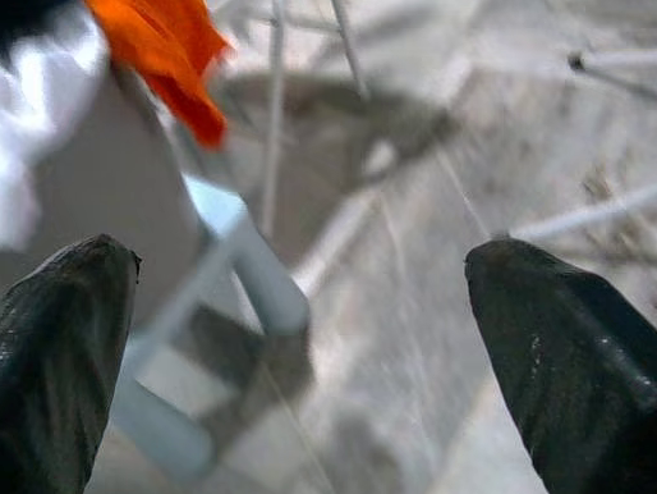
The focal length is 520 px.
[request] The spot at x=486, y=219 or the orange sleeve near x=152, y=22: which one is farther away from the camera?
[reply] the spot at x=486, y=219
[request] Where along the depth axis is the spot at x=633, y=163, counting from the camera?
[reply] 37.0 inches
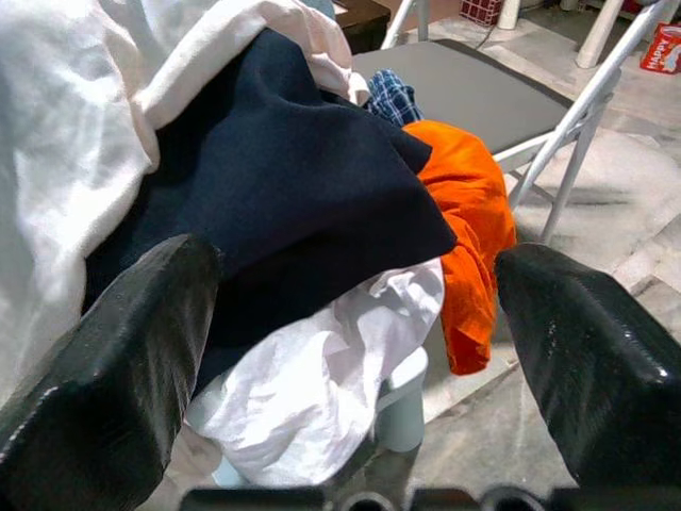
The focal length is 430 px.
[request] The spot at x=203, y=426 or the spot at x=117, y=95: which one is farther away from the camera?
[reply] the spot at x=203, y=426
[request] Where along the depth axis is the spot at x=133, y=341, counting from the camera?
[reply] 2.4 inches
